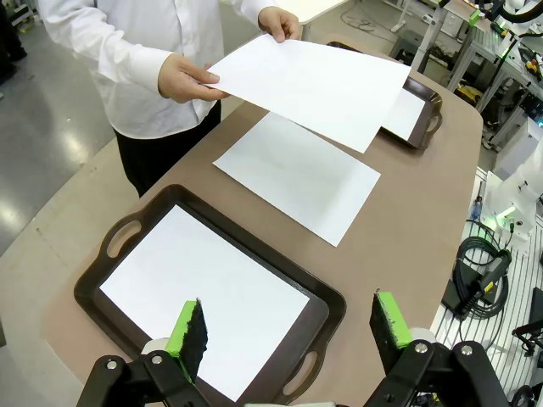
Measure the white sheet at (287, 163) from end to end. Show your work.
Actual size ~ 29.1 cm
Opposite edges: (245, 135), (358, 211)
Size in pixels = sqrt((358 - 245)**2 + (211 - 135)**2) = 136 px
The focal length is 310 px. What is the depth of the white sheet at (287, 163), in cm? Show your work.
Depth = focal length * actual size / size in pixels = 310 * 29.1 / 136 = 66.3 cm
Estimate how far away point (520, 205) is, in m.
0.72
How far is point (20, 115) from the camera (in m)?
1.78
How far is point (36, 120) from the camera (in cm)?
176.1
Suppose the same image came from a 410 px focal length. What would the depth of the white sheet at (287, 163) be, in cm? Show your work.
Depth = focal length * actual size / size in pixels = 410 * 29.1 / 136 = 87.7 cm
